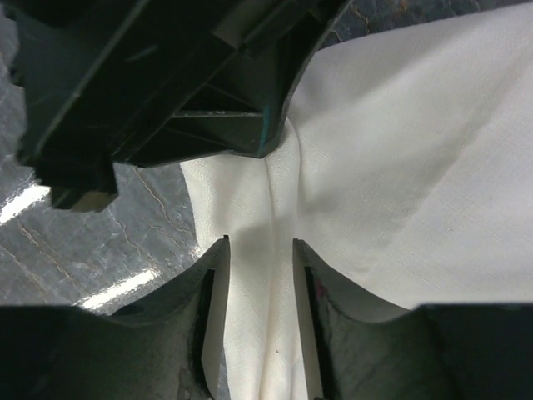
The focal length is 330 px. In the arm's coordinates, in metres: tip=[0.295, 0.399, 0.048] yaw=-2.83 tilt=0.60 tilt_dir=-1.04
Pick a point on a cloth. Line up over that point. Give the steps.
Cloth: at (400, 171)
Where the gripper would land: (266, 231)
Error right in the image ≈ 0.065 m
Error up in the image ≈ 0.030 m
Image right, in the arm's axes = (cos(yaw), sin(yaw)) = (cos(-2.83), sin(-2.83)) = (-0.952, -0.307)
Image up, in the arm's axes = (-sin(yaw), cos(yaw)) = (0.307, -0.952)
Move = error right · image right + error up · image up = 0.065 · (-0.952, -0.307) + 0.030 · (0.307, -0.952) = (-0.053, -0.049) m
Goal = tip + move = (0.295, 0.399) + (-0.053, -0.049) = (0.242, 0.350) m
Length of the move = √((-0.053)² + (-0.049)²) = 0.072 m
Lined up before moving (within 0.02 m)? 0.072 ≥ 0.02, so no
